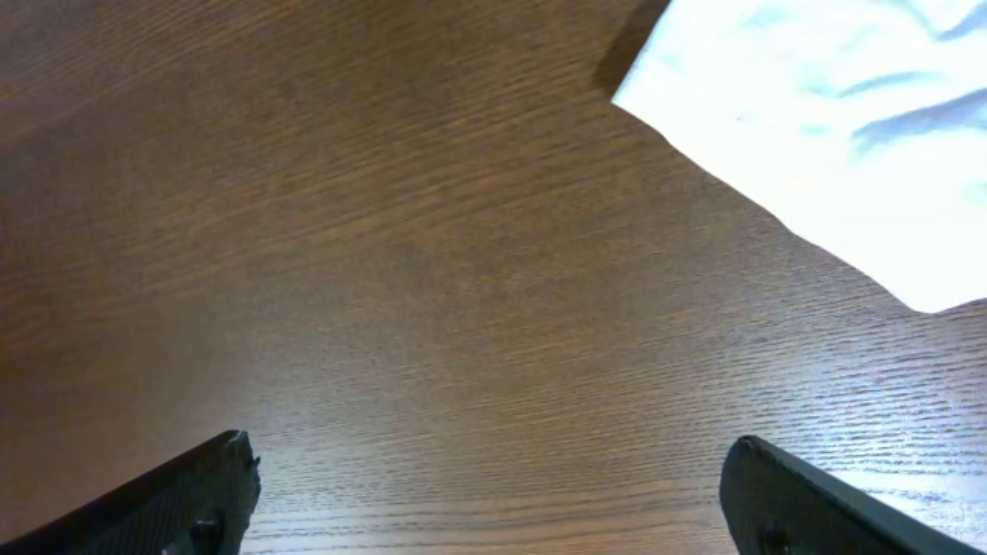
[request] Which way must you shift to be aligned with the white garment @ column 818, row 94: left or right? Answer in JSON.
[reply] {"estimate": "right"}
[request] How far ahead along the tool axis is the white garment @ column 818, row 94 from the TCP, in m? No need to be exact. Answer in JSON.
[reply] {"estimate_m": 0.11}
